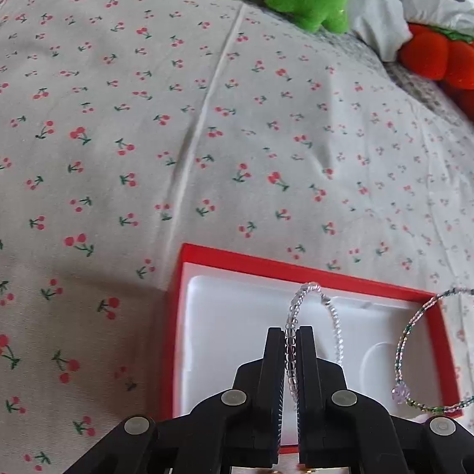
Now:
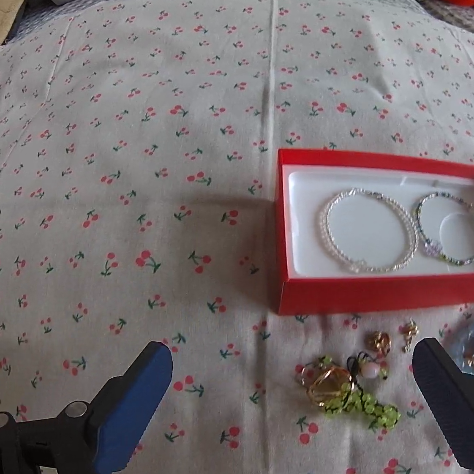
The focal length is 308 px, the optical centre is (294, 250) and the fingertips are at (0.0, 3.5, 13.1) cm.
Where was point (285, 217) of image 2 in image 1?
[176, 345]
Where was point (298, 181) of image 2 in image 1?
[200, 289]
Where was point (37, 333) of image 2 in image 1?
out of view
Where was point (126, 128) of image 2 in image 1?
[16, 141]
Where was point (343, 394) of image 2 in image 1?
out of view
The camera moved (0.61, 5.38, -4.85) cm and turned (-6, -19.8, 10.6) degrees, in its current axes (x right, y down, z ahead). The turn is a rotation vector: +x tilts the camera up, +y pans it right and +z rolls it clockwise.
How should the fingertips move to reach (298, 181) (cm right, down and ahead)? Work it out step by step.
In image 1: (200, 289)
Lens distortion: small
With the camera's turn undone = (200, 289) rotated by (6, 19.8, -10.6) degrees = (314, 262)
Shift in y = 262 - 181 = 81 px
Pixels from centre = 262 - 250 = 12 px
Depth = (focal length × move down - pixels from centre × move ahead) / shift = (308 × 5.38 - 12 × (-4.85)) / 81 = (1657.04 - (-58.2)) / 81 = 1715.24 / 81 = 21.2 cm
Right of the camera = (x - centre x) × depth / focal length = (298 - 294) × 21.2 / 308 = 0.3 cm
Down from the camera = (y - centre y) × depth / focal length = (181 - 250) × 21.2 / 308 = -4.7 cm
Offset = (right, down, depth) - fingertips = (0.3, -4.7, 21.2) - (0.0, 3.5, 13.1) = (0.3, -8.2, 8.1) cm
Between the fingers? no
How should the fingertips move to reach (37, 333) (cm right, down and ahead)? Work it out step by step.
In image 1: out of view, so can't triangulate
Depth by eye ≈ 16.3 cm
Right of the camera ≈ -19.2 cm
Down from the camera ≈ 6.2 cm
Offset = (right, down, depth) - fingertips = (-19.2, 6.2, 16.3) - (0.0, 3.5, 13.1) = (-19.2, 2.7, 3.2) cm
Between the fingers? no
